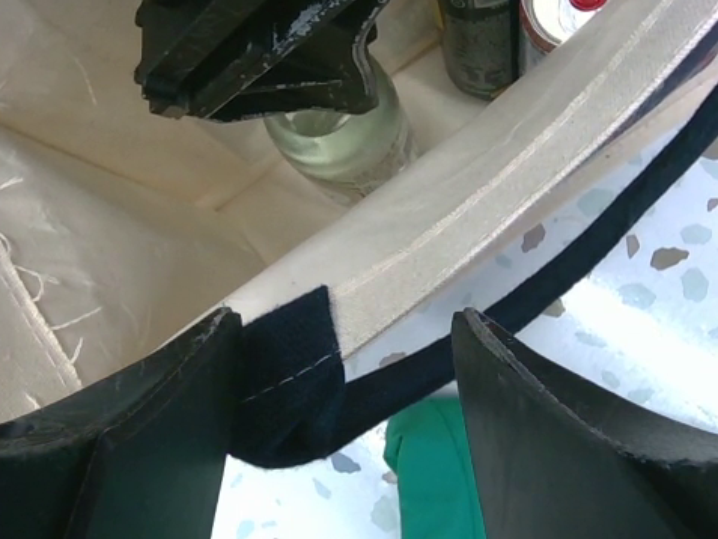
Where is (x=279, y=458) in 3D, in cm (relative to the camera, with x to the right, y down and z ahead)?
(-1.9, 4.5, 14.3)

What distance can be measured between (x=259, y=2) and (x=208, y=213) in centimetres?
24.3

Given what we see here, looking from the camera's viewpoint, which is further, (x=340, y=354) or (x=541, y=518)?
(x=340, y=354)

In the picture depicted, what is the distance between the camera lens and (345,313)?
0.458ft

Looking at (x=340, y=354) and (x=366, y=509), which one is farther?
(x=366, y=509)

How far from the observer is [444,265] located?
13.3cm

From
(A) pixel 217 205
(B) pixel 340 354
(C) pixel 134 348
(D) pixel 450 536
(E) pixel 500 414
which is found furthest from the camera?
(A) pixel 217 205

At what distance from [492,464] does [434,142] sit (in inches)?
11.37

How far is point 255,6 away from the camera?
14.6 centimetres

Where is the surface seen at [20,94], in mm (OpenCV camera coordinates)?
(-126, -65, 214)

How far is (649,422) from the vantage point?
0.079 m

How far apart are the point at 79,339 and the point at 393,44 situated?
0.269m

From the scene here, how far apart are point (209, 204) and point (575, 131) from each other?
0.952 feet

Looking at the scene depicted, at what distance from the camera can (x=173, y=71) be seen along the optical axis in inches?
6.74

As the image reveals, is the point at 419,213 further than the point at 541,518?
Yes

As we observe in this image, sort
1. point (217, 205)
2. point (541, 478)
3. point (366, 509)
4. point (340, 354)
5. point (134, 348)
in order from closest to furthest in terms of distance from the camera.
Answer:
point (541, 478), point (340, 354), point (134, 348), point (366, 509), point (217, 205)

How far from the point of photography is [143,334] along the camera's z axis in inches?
8.19

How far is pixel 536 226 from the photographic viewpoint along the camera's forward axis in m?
0.354

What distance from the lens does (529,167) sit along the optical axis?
0.136 metres

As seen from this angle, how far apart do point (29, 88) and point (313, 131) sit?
118 millimetres

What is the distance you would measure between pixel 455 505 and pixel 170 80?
256 millimetres

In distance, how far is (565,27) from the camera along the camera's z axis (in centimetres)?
23.3

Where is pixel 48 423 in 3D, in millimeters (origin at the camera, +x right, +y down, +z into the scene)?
(-40, 20, 76)
